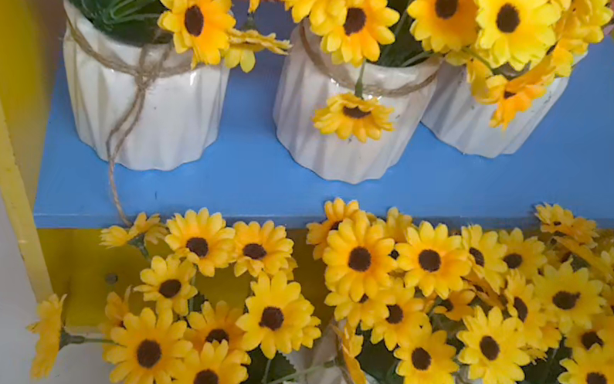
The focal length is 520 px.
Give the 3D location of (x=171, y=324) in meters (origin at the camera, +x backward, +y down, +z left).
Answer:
(-0.222, 0.055, 0.060)

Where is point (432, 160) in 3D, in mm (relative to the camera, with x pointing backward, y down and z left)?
(-359, -20, -83)

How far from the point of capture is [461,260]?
26.8 centimetres

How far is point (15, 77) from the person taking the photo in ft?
0.74

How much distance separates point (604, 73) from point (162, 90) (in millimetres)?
399

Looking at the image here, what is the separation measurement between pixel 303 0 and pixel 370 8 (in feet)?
0.13

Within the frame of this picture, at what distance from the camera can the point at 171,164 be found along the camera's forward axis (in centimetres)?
29.5

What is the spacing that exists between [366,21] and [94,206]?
0.17 meters

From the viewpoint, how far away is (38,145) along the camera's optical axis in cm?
27.1

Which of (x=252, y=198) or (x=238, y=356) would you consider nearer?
(x=238, y=356)

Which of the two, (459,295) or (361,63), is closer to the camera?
(361,63)

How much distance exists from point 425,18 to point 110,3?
0.14m

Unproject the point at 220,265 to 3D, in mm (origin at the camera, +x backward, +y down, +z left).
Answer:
(-239, 32, 41)

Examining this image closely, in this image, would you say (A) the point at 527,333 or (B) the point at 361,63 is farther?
(A) the point at 527,333

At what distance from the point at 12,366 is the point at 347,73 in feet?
0.96

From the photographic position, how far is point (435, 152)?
363 millimetres

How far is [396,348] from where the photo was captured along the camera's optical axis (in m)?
0.28

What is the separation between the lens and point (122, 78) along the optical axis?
24.6 centimetres

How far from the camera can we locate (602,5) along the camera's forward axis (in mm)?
275

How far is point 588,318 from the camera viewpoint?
29.7 cm

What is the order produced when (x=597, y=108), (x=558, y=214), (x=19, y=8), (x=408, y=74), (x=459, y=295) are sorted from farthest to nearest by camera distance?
(x=597, y=108), (x=558, y=214), (x=459, y=295), (x=408, y=74), (x=19, y=8)

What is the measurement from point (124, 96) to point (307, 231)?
0.426 ft

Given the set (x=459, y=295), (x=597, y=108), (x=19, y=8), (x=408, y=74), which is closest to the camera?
(x=19, y=8)
